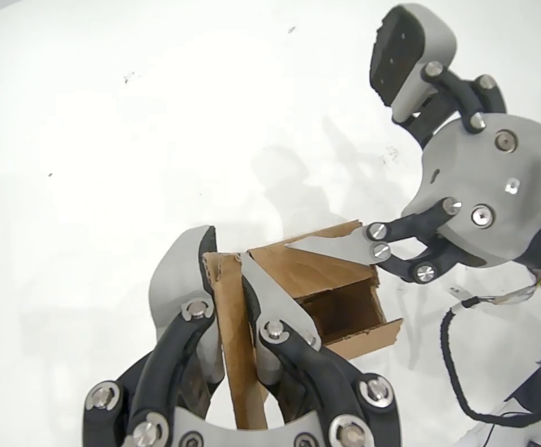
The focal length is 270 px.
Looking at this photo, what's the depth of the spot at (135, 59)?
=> 26.0 cm.
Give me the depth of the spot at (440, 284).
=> 27.6 cm.
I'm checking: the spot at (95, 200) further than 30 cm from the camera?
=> No.
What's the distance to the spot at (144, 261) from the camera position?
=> 22.2 cm.
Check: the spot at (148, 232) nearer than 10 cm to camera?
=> No.
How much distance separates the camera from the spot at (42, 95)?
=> 23.4 cm.
